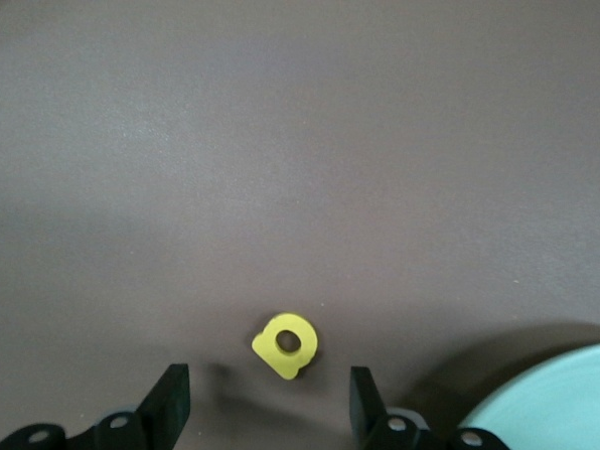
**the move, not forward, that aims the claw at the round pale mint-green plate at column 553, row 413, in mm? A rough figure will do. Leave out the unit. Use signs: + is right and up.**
(121, -14)

